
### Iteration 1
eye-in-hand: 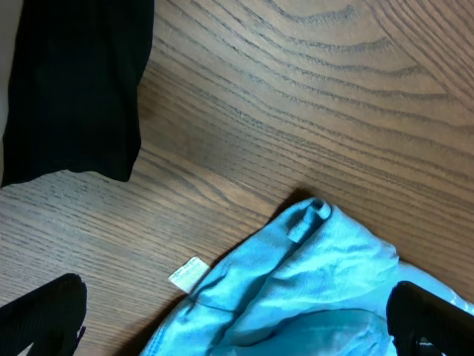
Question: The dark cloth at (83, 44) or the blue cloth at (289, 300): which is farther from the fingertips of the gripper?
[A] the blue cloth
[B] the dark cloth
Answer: [A]

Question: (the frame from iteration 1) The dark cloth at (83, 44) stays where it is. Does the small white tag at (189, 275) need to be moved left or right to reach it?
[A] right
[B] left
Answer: [B]


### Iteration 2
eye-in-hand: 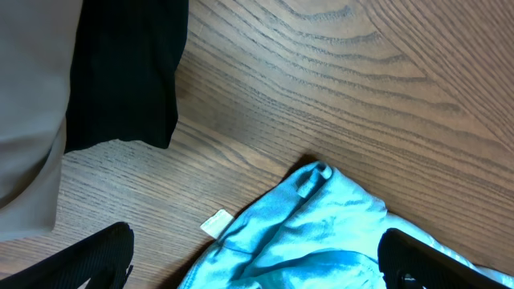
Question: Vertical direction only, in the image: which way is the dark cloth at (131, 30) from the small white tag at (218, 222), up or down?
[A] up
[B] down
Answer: [A]

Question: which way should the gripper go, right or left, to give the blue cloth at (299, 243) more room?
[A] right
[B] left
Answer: [B]

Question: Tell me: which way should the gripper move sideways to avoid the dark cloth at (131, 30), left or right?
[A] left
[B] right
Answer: [B]

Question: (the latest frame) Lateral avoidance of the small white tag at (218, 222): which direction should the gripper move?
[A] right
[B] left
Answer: [A]

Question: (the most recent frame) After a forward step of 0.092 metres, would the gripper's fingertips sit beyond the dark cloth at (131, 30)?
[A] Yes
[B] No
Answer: [A]

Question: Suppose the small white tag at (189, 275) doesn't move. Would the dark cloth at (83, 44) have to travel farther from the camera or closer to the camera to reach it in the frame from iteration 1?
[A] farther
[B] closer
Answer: [A]

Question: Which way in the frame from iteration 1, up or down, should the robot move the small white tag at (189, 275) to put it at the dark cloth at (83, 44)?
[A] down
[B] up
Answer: [B]

